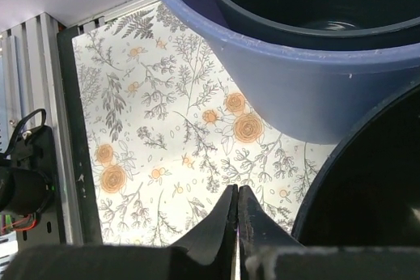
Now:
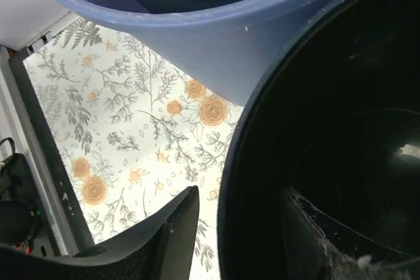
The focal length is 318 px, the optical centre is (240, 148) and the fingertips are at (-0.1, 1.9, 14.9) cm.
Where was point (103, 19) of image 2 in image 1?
[205, 31]
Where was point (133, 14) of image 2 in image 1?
[243, 36]
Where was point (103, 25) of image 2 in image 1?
[200, 34]
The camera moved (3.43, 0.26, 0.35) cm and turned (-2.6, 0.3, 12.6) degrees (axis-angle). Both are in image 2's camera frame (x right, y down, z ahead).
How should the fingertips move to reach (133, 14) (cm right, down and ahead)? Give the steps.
Match in image 1: (243, 36)
Lens distortion: small
Corrected for the turn = (243, 36) rotated by (2.6, -0.3, -12.6) degrees = (215, 22)
Shift in x = 215 - 133 = 82 px
Pixels from centre = 215 - 240 = -25 px
Depth = (focal length × move right - pixels from centre × move ahead) / shift = (318 × 3.43 - (-25) × 0.35) / 82 = (1090.74 - (-8.75)) / 82 = 1099.49 / 82 = 13.4 cm
Right of the camera = (x - centre x) × depth / focal length = (133 - 240) × 13.4 / 318 = -4.5 cm
Down from the camera = (y - centre y) × depth / focal length = (14 - 148) × 13.4 / 318 = -5.6 cm
Offset = (right, down, depth) - fingertips = (-4.5, -5.6, 13.4) - (-0.1, 1.9, 14.9) = (-4.4, -7.5, -1.5) cm
Between the fingers? no
